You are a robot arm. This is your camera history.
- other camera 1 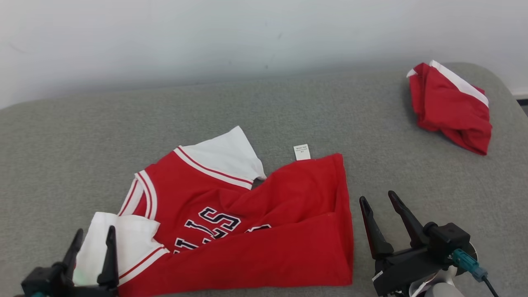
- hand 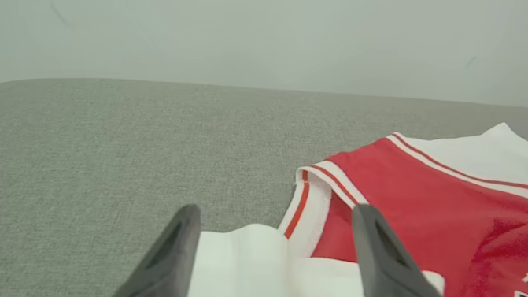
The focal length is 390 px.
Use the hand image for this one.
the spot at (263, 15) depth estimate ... 49.4 cm.
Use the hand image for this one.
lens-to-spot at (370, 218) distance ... 9.6 cm.
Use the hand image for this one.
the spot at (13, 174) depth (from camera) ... 23.0 cm.
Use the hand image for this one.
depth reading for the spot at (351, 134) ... 29.2 cm.
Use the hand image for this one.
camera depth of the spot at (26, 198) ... 21.1 cm.
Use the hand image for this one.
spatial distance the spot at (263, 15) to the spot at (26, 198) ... 36.7 cm.
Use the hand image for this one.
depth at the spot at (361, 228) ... 9.5 cm.
